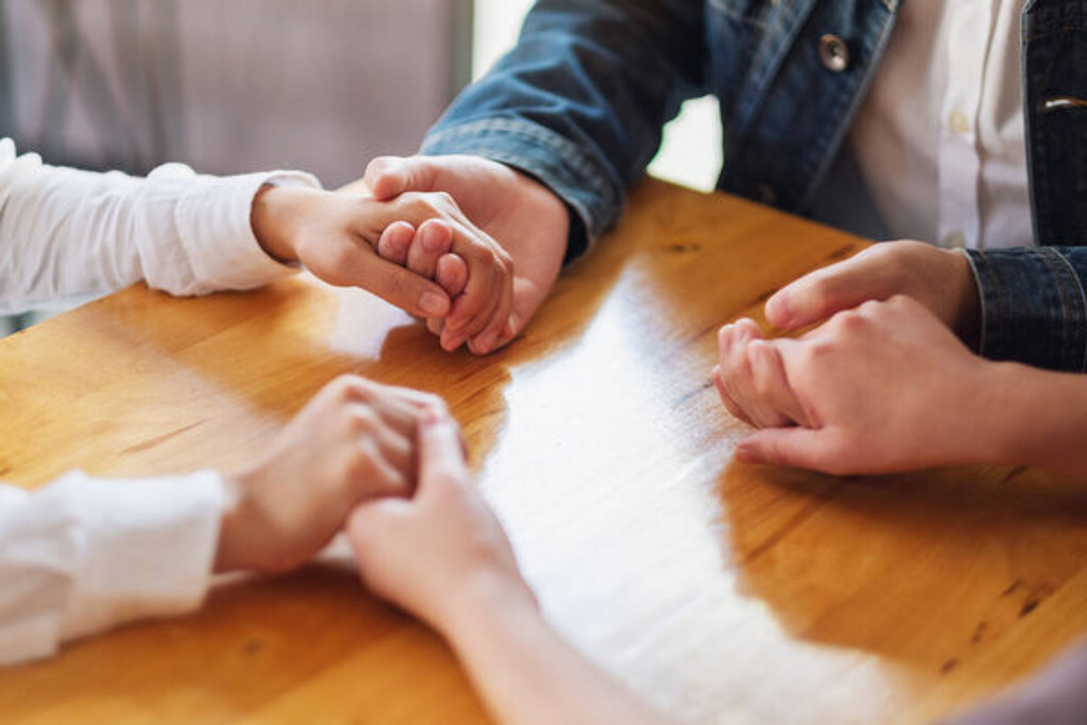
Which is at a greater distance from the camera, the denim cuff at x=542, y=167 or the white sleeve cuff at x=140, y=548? the denim cuff
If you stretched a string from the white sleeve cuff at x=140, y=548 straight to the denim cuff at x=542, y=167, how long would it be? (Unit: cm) 43.8 cm
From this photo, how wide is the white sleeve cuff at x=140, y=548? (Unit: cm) 10.1 cm
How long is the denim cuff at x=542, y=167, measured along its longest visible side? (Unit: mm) 131 mm
